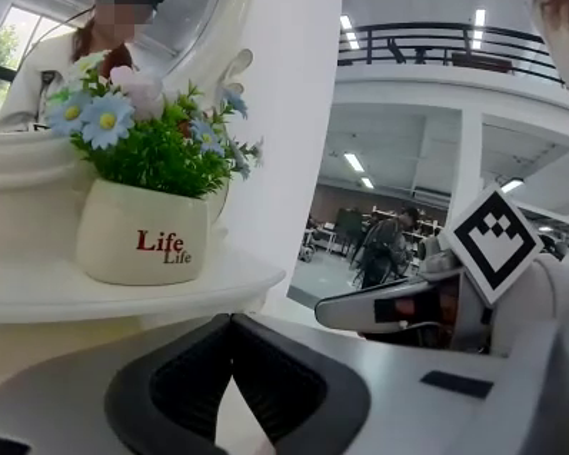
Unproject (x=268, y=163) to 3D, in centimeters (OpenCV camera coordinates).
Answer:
(-3.2, -13.5, 44.7)

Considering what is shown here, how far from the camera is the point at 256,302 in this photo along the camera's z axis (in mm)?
276

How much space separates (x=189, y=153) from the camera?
142mm

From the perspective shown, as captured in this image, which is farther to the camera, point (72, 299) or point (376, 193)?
point (376, 193)

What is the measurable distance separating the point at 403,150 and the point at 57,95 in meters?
4.480

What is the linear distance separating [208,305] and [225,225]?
20.2cm

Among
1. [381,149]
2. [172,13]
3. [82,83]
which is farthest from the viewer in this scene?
[381,149]

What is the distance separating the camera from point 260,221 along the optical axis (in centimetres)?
48.4

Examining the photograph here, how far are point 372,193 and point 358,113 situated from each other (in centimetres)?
222.9

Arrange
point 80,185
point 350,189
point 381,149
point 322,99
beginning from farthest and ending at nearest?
point 350,189, point 381,149, point 322,99, point 80,185

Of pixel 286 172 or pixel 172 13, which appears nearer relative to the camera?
pixel 172 13

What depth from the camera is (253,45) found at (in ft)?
1.014

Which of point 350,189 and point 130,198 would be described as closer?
point 130,198

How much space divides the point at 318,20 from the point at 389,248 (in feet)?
8.053

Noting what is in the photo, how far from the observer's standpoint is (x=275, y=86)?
399 millimetres

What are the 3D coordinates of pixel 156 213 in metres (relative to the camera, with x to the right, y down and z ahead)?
(-0.093, -0.009, 0.139)

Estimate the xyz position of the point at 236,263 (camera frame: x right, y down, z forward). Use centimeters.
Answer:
(-6.3, 5.0, 28.3)

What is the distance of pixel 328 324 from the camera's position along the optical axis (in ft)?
0.628

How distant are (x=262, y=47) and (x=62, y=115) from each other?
0.385 meters

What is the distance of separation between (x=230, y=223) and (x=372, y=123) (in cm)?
348.1

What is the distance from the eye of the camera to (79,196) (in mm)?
144

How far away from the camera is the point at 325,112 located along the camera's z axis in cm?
71.2

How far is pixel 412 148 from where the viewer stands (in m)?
3.464
